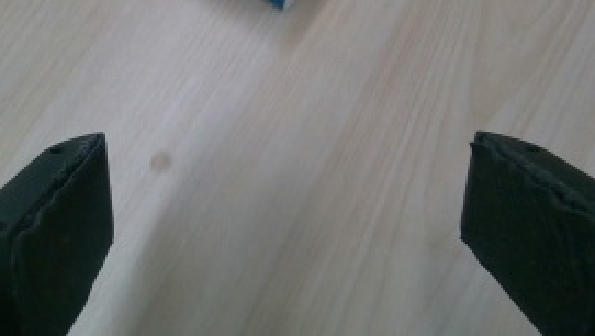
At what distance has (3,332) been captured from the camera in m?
0.061

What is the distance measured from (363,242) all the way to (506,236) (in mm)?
59

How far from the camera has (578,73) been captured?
6.68 inches

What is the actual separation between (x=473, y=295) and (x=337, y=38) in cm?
8.8

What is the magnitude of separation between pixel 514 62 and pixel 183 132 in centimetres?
11.3

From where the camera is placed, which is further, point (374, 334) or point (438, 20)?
point (438, 20)

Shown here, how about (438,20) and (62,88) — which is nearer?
(62,88)

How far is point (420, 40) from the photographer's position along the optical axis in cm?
16.2

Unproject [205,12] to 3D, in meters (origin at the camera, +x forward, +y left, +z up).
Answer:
(0.150, 0.030, 0.051)

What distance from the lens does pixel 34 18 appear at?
5.50 inches

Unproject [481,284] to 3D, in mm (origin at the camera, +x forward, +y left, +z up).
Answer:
(148, -53, -33)

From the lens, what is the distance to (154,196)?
0.136 metres

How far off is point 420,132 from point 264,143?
5.0 centimetres

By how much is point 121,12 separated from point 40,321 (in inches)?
4.32

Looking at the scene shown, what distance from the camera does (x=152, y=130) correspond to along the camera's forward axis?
14.0 centimetres

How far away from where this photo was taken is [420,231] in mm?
148

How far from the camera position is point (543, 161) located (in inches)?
3.33

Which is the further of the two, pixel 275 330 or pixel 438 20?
pixel 438 20

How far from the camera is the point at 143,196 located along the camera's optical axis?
136 millimetres

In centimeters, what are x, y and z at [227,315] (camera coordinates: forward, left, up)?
(13.3, 2.0, -4.0)

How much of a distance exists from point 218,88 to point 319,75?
0.107 ft
